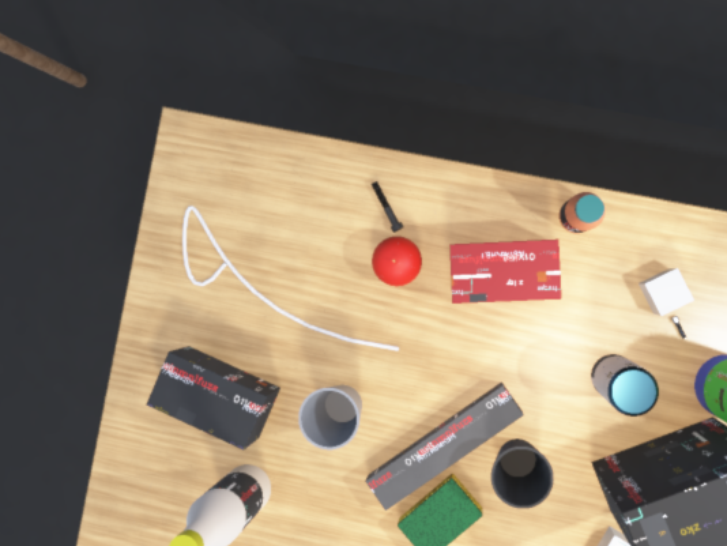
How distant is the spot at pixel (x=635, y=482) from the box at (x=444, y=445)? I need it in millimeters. 227 millimetres
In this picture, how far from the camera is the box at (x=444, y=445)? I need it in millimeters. 983 millimetres
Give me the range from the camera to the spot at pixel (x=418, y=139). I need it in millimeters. 1639 millimetres
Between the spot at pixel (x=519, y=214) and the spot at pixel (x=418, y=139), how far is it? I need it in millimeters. 669 millimetres
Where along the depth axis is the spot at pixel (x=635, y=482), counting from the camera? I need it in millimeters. 855 millimetres
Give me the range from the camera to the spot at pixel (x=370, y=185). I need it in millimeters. 1028 millimetres
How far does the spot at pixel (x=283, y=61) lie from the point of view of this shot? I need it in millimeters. 1675 millimetres
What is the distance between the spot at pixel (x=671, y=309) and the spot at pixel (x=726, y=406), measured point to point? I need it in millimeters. 133 millimetres
